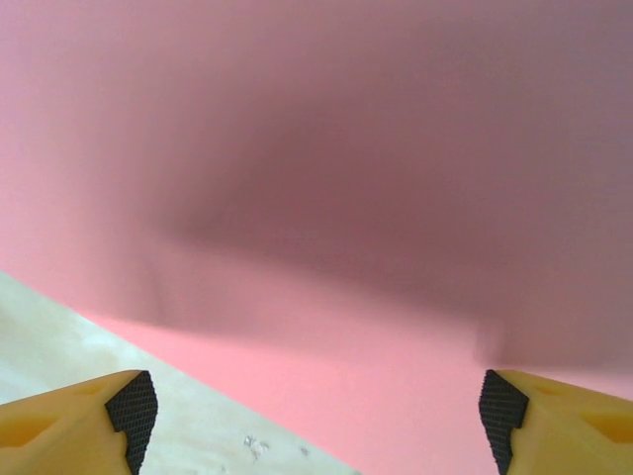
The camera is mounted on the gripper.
How far is the spot at x=311, y=307 located from the sheet at pixel x=346, y=198, in inches? Number only.

1.2

Estimate how far the spot at x=312, y=165 lies from the spot at x=423, y=204 in the physical scene. Report lengths in inches. Number only.

1.0

How far into the scene is the sheet at pixel x=346, y=198, counting from the camera, in inches? Number only.

3.5

How far back from the lens is the spot at x=311, y=307, in inches? Number only.

4.0

Estimate the camera's range to the spot at x=312, y=165. Report lengths in inches. Number only.

3.4

the spot at x=579, y=399 further than 4.2 inches from cam
Return a boolean.

false

Judge whether the spot at x=420, y=100 lies more than 2 inches away from the camera. Return a boolean.

true

